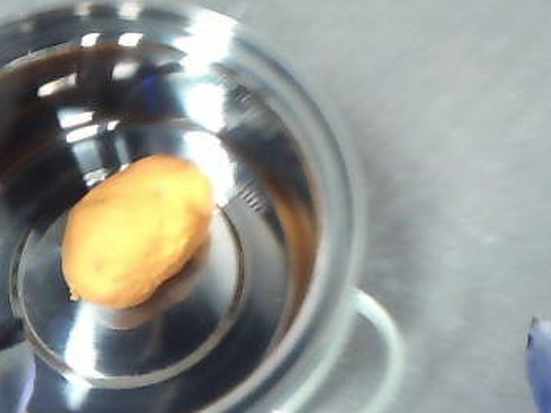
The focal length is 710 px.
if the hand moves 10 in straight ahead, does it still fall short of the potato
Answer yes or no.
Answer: No.
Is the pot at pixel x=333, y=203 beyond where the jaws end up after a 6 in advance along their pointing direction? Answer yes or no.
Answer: Yes.
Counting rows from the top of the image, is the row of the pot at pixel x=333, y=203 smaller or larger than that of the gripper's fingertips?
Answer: The row number is smaller for the pot at pixel x=333, y=203.
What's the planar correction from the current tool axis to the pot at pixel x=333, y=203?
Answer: It's 1.0 in right and 2.2 in down.
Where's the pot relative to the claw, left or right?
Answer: That's right.
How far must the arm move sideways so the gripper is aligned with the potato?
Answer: Estimate: 2.9 in left.
